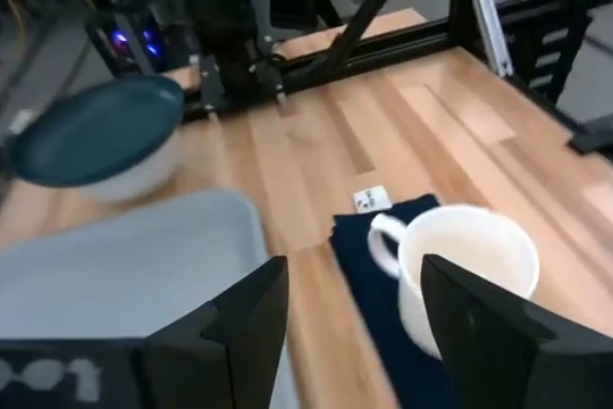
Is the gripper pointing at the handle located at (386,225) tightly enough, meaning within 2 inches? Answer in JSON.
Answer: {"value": false}
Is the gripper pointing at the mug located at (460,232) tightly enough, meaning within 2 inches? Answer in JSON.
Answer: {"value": false}
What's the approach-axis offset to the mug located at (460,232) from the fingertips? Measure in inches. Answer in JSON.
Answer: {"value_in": 5.4}
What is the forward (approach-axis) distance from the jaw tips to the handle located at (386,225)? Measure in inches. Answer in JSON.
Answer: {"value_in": 6.4}
